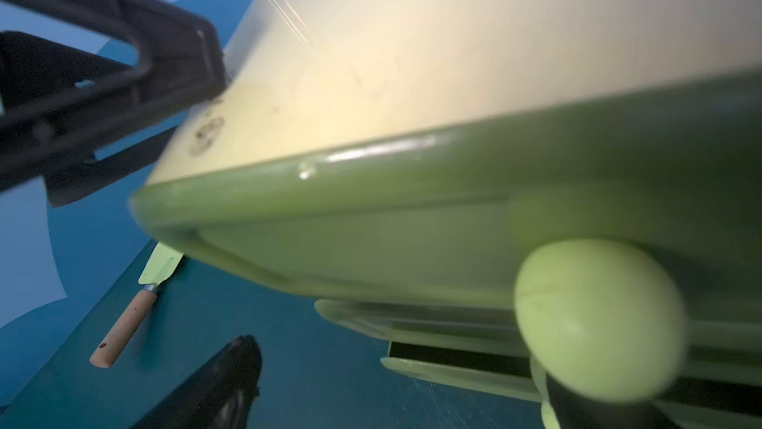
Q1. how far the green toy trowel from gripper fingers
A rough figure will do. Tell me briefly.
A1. Close to 42 centimetres.

